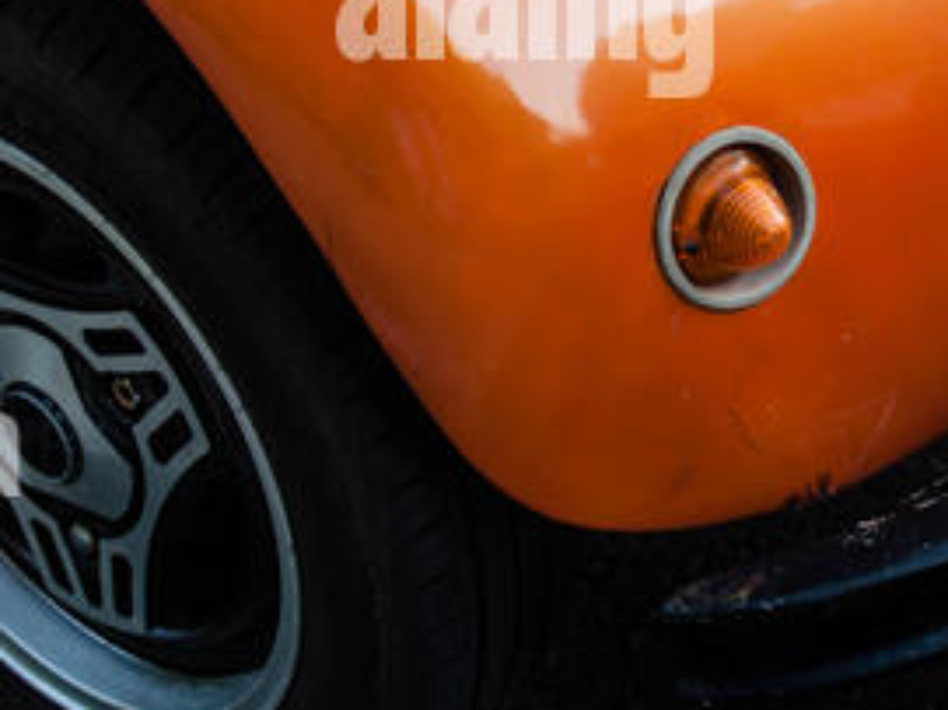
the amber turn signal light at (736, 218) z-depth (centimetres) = 142
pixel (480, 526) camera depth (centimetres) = 155
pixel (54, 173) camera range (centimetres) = 157
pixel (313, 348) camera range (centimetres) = 149
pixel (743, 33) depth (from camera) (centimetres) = 143
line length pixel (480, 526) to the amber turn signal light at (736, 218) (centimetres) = 26
